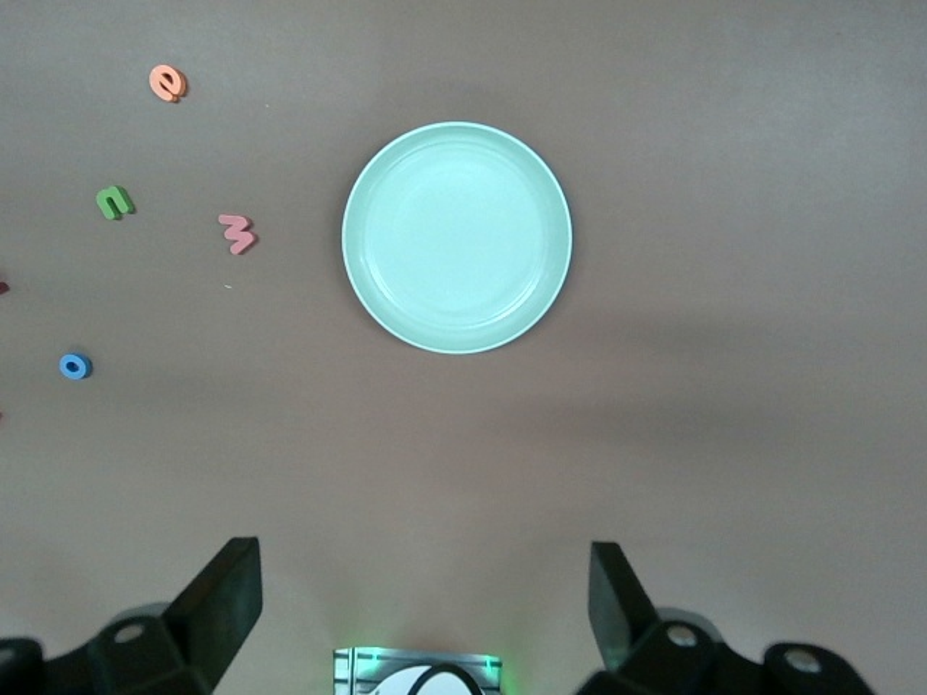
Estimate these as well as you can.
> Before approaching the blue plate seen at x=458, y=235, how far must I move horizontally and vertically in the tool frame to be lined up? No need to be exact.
The gripper should go 1 cm to the right and 12 cm up.
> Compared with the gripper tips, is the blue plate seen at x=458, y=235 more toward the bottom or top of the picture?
The blue plate seen at x=458, y=235 is closer to the top edge than the gripper tips.
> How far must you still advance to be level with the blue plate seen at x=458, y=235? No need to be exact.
Roughly 35 cm ahead of the tips.
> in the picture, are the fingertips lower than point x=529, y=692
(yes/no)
No.
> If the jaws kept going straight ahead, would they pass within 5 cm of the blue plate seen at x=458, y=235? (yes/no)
No.
